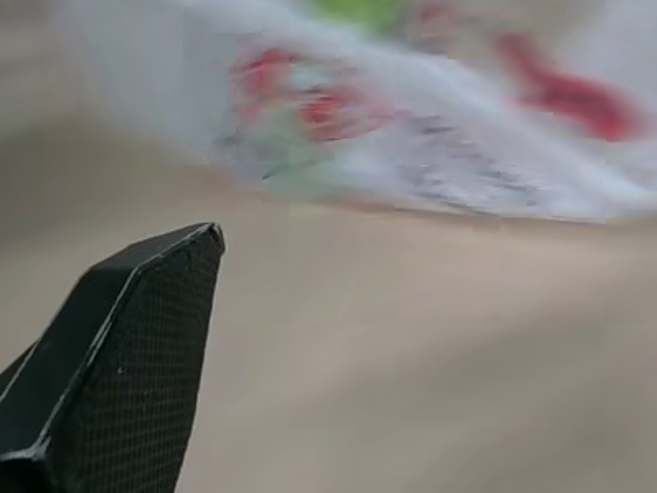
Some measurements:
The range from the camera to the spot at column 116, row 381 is 6.9 cm.
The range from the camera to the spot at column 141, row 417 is 7.4 cm.
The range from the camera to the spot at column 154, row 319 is 7.9 cm.
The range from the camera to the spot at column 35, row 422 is 6.0 cm.
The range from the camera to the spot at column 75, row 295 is 7.3 cm.
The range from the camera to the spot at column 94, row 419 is 6.5 cm.
